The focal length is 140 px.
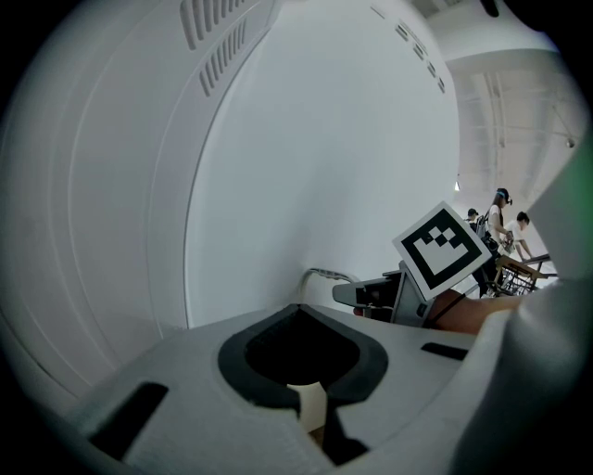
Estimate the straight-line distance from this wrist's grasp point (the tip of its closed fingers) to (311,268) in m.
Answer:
0.227

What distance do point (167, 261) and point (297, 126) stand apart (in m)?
0.326

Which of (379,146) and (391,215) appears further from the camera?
(391,215)

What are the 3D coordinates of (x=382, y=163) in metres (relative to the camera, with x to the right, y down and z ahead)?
(0.232, -0.195, 0.315)

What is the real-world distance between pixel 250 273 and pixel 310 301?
7.74 inches

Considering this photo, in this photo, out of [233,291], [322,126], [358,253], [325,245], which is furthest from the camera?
[358,253]

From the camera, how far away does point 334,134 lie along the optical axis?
0.248 metres

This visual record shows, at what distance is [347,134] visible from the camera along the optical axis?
25.8cm

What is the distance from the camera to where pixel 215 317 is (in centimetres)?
28.1

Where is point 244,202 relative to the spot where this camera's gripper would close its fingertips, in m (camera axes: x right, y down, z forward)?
(-0.098, -0.113, 0.123)

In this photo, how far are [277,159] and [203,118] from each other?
0.137 m

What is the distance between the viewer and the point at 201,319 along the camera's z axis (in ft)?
0.880

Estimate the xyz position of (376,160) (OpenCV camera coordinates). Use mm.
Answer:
(209, -195, 305)

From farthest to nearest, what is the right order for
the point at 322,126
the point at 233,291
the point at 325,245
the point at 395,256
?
the point at 395,256
the point at 325,245
the point at 233,291
the point at 322,126

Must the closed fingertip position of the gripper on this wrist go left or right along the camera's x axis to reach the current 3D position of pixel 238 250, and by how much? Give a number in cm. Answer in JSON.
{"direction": "left", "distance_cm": 11.6}

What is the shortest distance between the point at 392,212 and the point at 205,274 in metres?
0.524

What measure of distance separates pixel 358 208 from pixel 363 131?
0.190 meters

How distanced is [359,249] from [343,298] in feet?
0.745

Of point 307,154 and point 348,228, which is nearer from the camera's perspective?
point 307,154

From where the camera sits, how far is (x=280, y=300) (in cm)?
33.1

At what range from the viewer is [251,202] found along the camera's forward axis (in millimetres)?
238

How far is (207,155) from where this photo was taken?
0.186m

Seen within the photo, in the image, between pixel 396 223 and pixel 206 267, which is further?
pixel 396 223

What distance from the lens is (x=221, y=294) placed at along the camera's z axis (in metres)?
0.269

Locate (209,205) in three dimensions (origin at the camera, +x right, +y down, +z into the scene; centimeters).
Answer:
(-14.5, -5.3, 21.3)

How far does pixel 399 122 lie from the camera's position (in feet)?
0.971

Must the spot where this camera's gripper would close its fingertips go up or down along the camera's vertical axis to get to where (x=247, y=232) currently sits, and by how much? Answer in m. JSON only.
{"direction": "up", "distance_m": 0.061}
